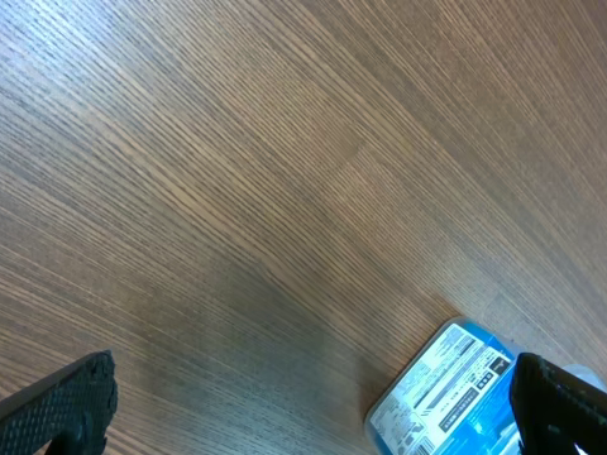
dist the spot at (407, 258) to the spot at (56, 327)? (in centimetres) 20.8 centimetres.
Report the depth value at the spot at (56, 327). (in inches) 8.4 inches.
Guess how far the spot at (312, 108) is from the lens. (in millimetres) 230 millimetres.
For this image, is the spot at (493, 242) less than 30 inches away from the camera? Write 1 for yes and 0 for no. 1
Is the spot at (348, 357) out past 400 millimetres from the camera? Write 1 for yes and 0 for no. 0
